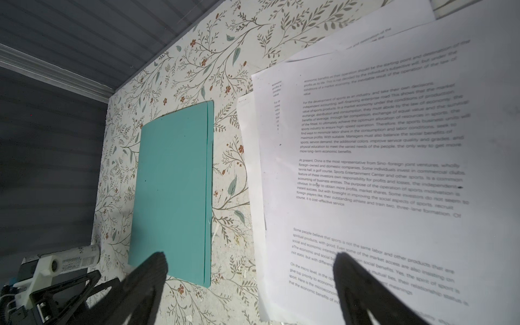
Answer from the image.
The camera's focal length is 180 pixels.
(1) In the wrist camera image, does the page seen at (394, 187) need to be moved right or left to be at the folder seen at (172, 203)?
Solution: left
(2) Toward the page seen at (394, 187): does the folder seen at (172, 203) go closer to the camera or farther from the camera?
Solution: closer
